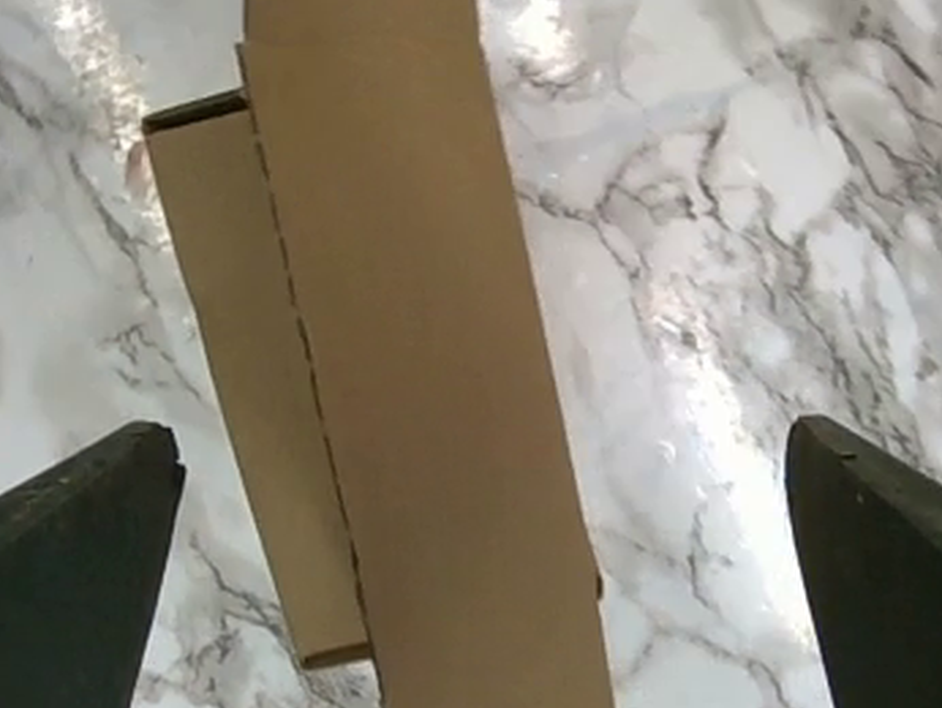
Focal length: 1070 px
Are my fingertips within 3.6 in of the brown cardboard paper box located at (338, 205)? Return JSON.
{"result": true}

